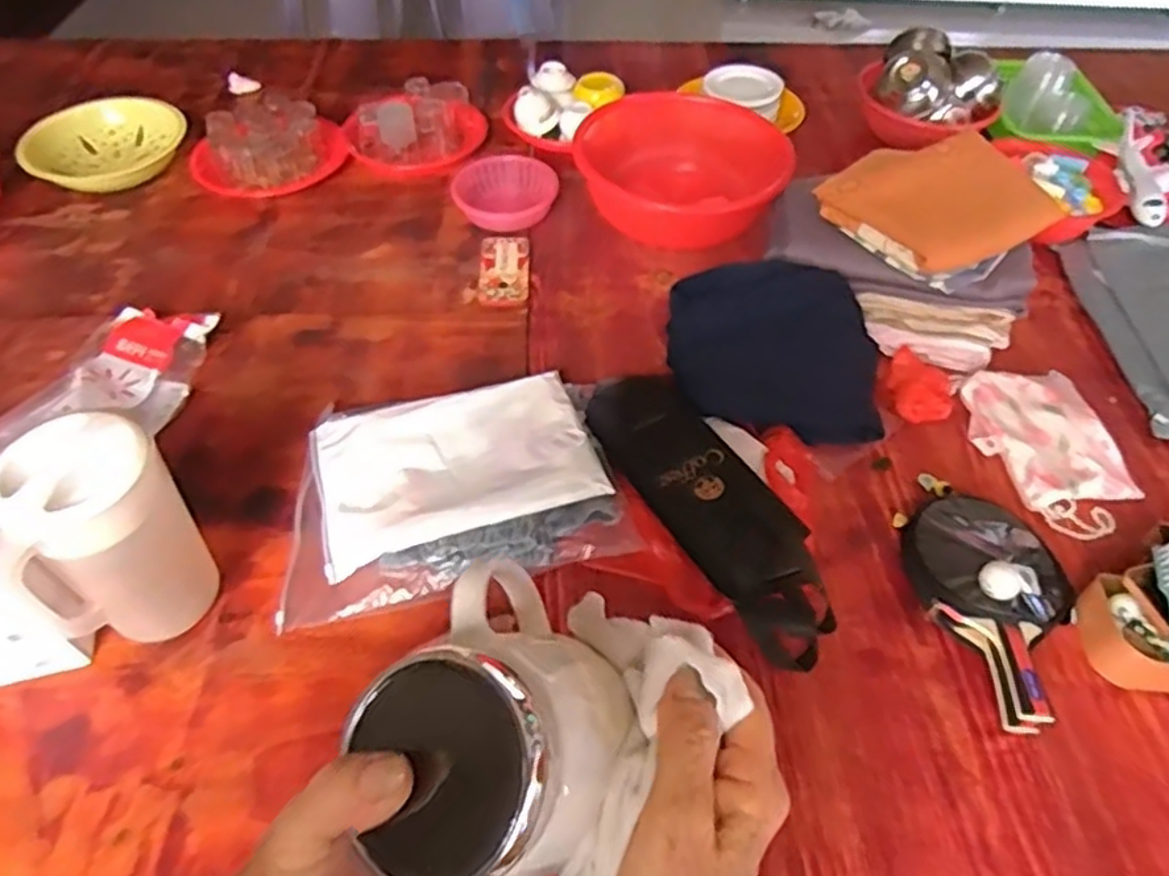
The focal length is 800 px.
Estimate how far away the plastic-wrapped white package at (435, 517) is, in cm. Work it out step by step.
Endpoints: (275, 613), (636, 530)
Physical span ~ 42.4 cm
Apparent span = sqrt((636 - 275)**2 + (613 - 530)**2) = 370 px
Distance from the camera = focal length * physical span / apparent span = 800 * 42.4 / 370 = 91.7 cm
